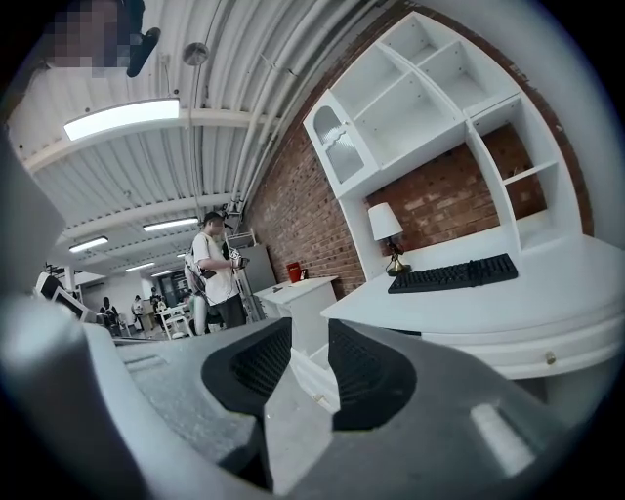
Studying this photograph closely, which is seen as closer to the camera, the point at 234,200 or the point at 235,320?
the point at 235,320

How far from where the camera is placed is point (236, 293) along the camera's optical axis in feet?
4.51

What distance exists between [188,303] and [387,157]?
131.59 inches

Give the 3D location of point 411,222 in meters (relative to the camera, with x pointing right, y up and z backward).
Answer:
(0.634, 0.162, -0.796)

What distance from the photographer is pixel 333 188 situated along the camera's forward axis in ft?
2.71

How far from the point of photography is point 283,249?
2.25 meters

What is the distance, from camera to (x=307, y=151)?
136.1cm

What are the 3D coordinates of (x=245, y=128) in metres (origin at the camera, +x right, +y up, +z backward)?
(-0.867, 1.651, -1.609)

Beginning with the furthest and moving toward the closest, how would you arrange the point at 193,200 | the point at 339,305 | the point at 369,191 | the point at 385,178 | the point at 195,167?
the point at 193,200
the point at 195,167
the point at 369,191
the point at 385,178
the point at 339,305

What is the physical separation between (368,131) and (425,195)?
0.50 metres

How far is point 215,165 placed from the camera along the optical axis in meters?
2.05

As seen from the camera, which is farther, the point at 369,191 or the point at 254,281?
the point at 254,281

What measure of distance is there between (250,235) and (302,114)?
100.62 inches

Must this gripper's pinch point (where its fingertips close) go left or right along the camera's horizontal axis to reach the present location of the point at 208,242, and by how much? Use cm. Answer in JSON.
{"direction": "left", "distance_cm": 102.5}

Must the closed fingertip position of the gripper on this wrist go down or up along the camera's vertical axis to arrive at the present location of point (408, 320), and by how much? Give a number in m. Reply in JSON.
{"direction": "down", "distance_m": 0.131}

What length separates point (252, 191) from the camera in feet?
9.13

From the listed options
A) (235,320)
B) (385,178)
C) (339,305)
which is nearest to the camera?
(339,305)

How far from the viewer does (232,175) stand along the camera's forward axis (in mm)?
2460

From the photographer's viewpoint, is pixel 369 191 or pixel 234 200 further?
pixel 234 200

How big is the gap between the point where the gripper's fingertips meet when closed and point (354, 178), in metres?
0.77

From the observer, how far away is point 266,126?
135.2 centimetres

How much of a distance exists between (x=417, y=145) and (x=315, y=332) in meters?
1.39

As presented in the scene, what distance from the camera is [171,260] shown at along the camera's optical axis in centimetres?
392.4

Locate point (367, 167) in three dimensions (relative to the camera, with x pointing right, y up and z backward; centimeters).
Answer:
(28.2, 38.7, -62.7)

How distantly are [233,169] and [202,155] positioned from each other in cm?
63.8

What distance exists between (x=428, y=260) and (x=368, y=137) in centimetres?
74.5

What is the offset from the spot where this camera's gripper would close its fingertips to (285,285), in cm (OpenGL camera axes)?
(-29.6, -43.7, -178.2)
